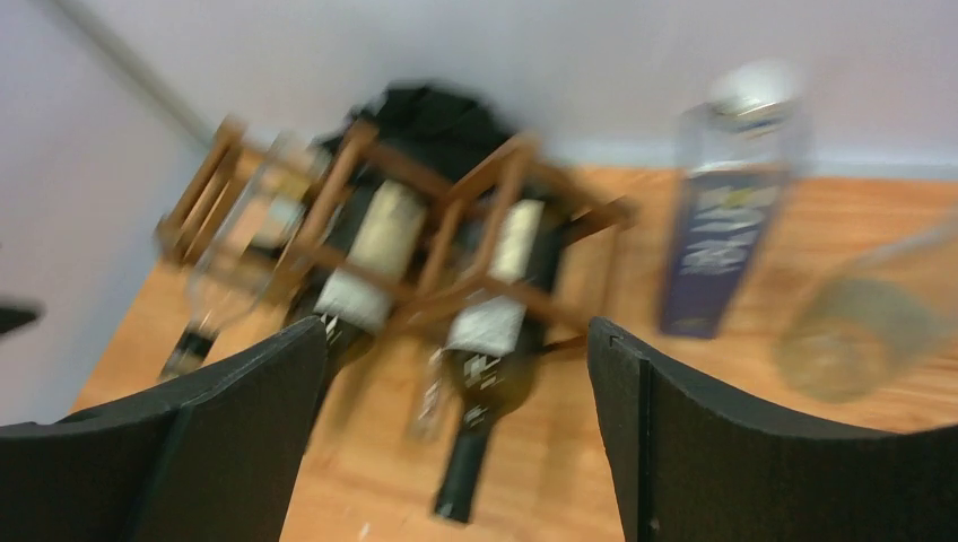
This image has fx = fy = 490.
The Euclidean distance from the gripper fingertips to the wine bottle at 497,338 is 8 in.
